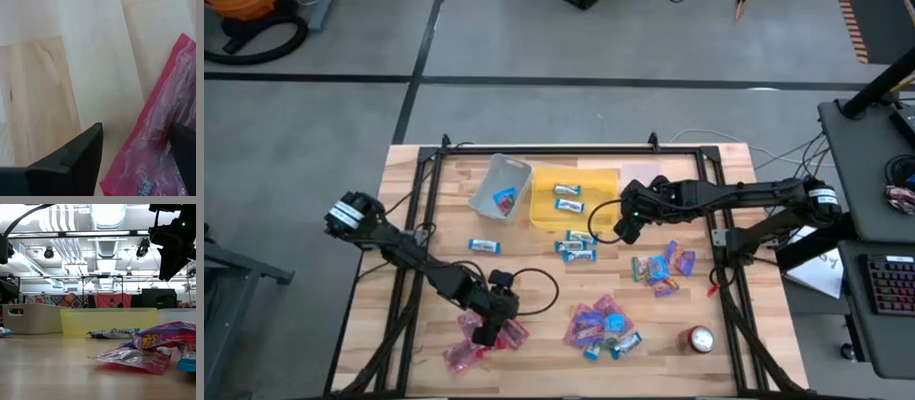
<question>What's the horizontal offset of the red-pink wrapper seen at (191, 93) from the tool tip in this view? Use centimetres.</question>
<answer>Right 3.5 cm</answer>
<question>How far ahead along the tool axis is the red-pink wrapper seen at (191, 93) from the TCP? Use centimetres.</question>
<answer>1.3 cm</answer>
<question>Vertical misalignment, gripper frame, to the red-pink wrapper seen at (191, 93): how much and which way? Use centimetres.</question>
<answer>Up 2.0 cm</answer>
